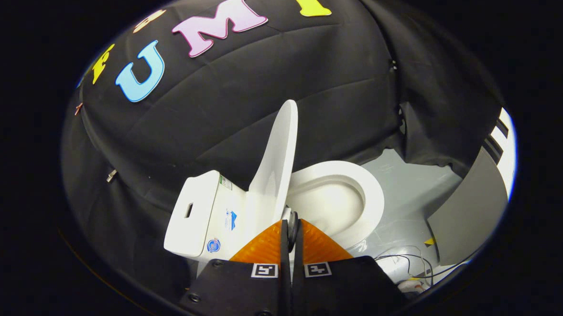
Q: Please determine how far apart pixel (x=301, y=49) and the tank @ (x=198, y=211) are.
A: 31.2 inches
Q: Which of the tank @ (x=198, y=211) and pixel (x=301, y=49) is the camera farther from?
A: pixel (x=301, y=49)
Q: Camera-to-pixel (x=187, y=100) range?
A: 22.1 inches
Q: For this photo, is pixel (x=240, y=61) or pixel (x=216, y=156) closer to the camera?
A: pixel (x=240, y=61)
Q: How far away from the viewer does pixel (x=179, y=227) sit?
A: 14.2 inches
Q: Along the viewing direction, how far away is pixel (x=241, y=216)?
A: 19.9 inches
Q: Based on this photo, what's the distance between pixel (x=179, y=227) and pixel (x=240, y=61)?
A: 28.6 inches
